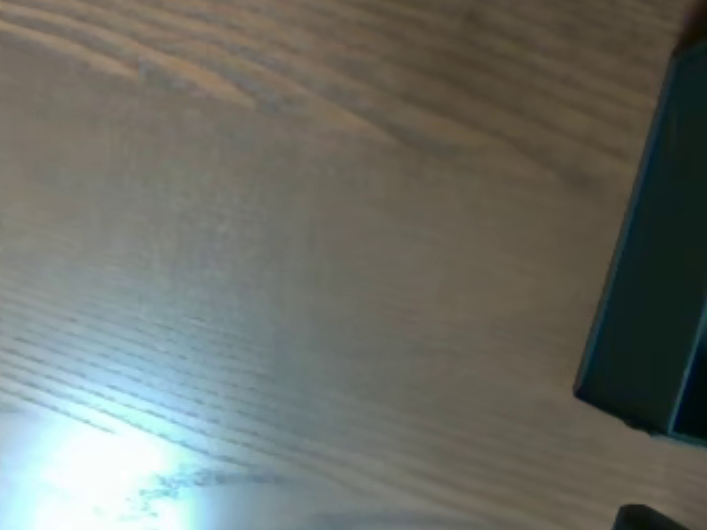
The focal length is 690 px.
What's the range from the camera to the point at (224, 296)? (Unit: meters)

0.352 meters

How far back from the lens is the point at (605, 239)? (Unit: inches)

14.6 inches

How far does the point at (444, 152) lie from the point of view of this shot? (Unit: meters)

0.362 meters

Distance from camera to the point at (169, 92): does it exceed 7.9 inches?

Yes

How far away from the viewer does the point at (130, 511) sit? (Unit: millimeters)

348 millimeters

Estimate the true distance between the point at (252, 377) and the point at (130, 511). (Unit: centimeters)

9.6 centimeters

